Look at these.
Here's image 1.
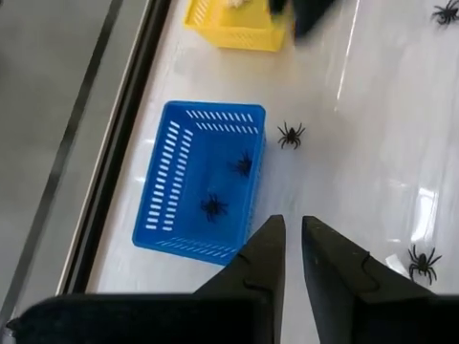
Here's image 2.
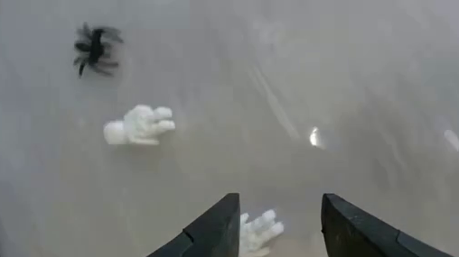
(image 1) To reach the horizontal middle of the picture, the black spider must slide left.
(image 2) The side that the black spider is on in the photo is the left.
